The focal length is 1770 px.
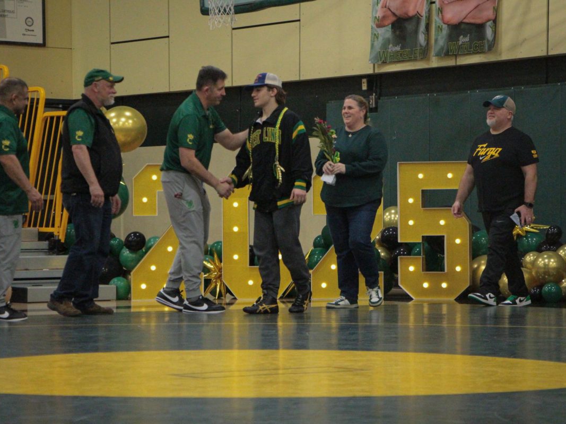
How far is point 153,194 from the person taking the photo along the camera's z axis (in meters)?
17.1

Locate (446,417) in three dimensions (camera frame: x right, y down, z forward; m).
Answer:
(0.48, 0.61, 5.25)

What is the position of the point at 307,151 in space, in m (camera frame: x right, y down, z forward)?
(0.19, -0.45, 13.22)

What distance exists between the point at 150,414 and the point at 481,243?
491 inches

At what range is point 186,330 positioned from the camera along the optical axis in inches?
424

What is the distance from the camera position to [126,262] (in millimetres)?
19065

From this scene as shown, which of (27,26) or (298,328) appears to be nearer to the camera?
(298,328)

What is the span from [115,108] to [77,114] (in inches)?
288

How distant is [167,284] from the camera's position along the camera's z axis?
13.7 metres

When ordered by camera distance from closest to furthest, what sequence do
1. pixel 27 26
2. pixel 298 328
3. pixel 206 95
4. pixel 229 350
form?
pixel 229 350
pixel 298 328
pixel 206 95
pixel 27 26

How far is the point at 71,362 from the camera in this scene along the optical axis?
7.84m

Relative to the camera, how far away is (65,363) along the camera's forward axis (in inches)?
306

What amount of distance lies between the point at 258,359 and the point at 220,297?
32.3ft

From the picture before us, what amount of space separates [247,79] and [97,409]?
19.1 metres

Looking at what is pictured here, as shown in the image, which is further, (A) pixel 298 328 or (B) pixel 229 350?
(A) pixel 298 328

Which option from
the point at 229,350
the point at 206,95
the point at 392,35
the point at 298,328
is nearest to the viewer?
the point at 229,350

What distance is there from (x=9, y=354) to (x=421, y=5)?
1356cm

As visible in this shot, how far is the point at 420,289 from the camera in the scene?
53.8ft

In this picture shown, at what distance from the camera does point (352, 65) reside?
75.0ft

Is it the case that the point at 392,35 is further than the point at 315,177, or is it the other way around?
the point at 392,35

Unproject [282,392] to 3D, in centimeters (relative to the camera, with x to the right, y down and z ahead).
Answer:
(0, 63, 617)

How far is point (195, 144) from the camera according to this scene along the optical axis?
13046 millimetres

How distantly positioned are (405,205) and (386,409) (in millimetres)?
11014
